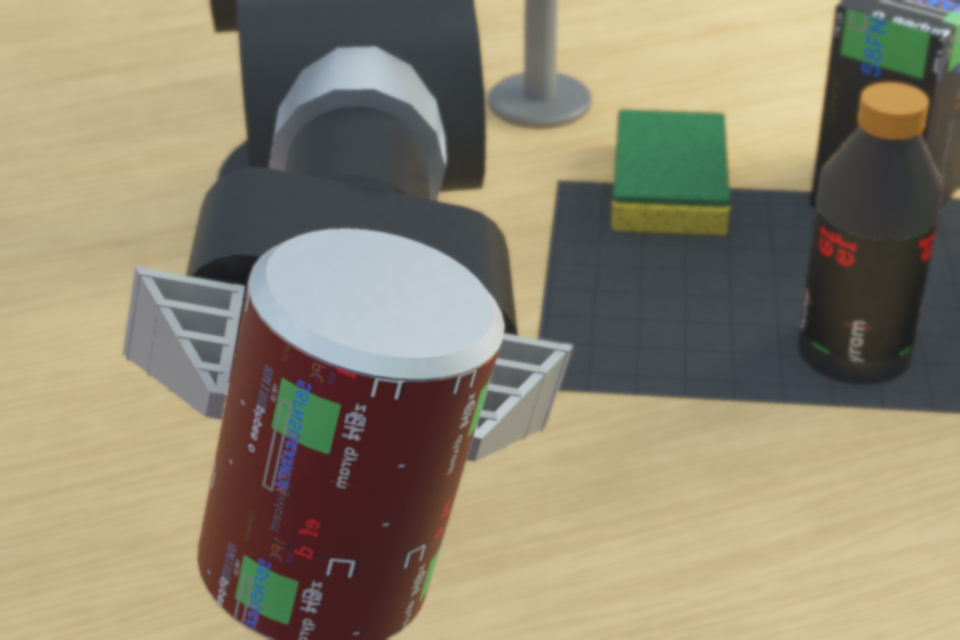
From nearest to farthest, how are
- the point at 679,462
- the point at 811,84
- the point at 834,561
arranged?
1. the point at 834,561
2. the point at 679,462
3. the point at 811,84

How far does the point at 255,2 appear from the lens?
667mm

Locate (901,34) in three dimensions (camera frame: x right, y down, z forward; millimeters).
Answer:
(223, -151, 849)

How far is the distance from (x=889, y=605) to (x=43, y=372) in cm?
43.3

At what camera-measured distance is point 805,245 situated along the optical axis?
90.9 cm

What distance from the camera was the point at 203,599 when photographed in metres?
0.69

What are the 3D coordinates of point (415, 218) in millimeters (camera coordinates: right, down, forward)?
(-22, -35, 559)

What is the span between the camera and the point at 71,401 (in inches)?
31.71

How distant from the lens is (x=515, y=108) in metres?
1.02

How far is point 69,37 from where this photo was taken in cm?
113.1

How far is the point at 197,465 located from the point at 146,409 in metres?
0.05

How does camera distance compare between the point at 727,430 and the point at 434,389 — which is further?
the point at 727,430

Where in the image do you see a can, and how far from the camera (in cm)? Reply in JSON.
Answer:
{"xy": [344, 434], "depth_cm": 43.8}

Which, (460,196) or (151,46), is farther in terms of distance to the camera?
(151,46)

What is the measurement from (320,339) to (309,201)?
5.15 inches

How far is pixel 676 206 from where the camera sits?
908 mm

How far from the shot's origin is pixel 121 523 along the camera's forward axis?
73.4 centimetres

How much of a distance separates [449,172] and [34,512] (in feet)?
0.83
